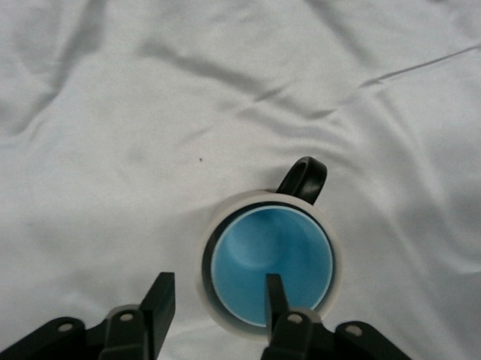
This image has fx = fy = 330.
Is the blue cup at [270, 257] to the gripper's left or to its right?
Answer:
Hmm, right.
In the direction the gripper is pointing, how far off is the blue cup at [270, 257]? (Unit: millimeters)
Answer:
100 mm along the approach axis.
